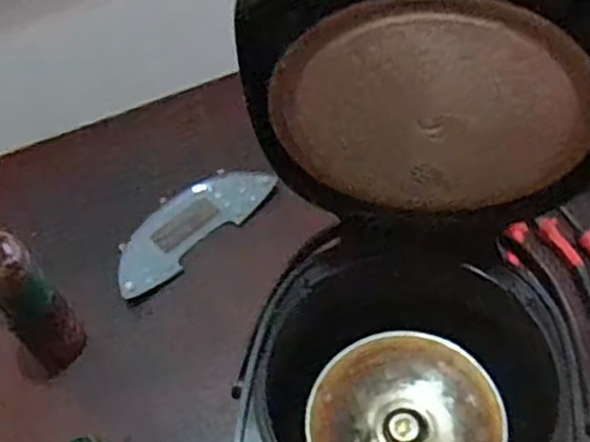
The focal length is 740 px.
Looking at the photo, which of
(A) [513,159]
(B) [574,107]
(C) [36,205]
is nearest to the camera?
(B) [574,107]

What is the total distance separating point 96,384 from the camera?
764 millimetres

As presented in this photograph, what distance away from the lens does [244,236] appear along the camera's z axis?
86.8cm

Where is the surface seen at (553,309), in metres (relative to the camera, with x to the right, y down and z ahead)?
(0.215, 0.073, 0.605)

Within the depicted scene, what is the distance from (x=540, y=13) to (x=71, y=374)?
578 mm

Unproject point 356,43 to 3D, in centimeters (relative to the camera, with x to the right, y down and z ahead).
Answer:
(4.1, -11.8, 49.3)

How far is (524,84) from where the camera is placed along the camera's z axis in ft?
1.623

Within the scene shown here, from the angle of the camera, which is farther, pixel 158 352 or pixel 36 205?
pixel 36 205

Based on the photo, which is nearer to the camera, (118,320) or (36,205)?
(118,320)

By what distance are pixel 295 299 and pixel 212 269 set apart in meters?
0.240

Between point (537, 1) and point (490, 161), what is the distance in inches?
5.90

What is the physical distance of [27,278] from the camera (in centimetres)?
68.4

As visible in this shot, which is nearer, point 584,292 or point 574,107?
point 574,107

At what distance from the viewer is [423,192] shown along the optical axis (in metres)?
0.597

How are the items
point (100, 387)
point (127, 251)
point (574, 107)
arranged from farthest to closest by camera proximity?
1. point (127, 251)
2. point (100, 387)
3. point (574, 107)

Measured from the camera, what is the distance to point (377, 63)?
1.656 feet

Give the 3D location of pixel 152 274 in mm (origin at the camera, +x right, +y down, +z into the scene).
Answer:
(-161, 60, 838)

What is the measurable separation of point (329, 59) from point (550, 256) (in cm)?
41.2

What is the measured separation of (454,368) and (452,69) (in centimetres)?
30.4

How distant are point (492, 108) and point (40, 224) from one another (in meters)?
0.696

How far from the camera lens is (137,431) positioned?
0.740 metres

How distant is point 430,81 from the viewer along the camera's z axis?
511 mm

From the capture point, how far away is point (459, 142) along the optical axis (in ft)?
1.807
